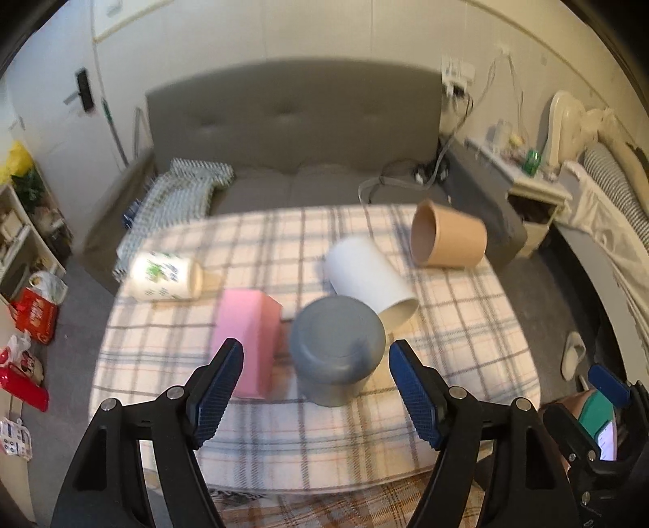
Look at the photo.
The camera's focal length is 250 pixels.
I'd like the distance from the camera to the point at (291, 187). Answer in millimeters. 829
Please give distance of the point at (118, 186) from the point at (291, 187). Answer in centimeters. 67.5
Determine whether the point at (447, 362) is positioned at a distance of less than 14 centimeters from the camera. No.
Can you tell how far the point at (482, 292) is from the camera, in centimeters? 30.2
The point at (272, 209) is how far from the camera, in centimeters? 75.2
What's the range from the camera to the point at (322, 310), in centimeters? 17.4
